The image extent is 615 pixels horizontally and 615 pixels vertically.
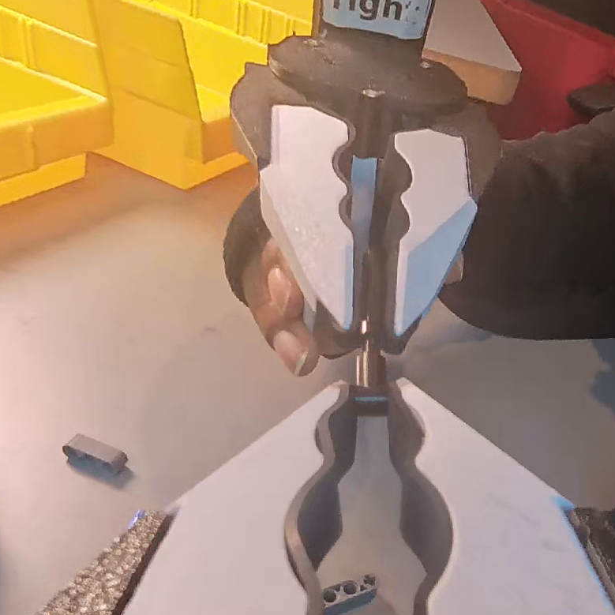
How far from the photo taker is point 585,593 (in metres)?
0.072

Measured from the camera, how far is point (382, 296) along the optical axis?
0.169 m

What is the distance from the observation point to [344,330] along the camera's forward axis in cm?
15.6

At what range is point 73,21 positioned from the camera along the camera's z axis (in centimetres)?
42.7

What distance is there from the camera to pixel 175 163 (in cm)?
46.3

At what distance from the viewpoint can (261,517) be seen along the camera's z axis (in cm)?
9.1

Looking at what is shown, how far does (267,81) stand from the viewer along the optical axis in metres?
0.245

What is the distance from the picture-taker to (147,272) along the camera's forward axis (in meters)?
0.378
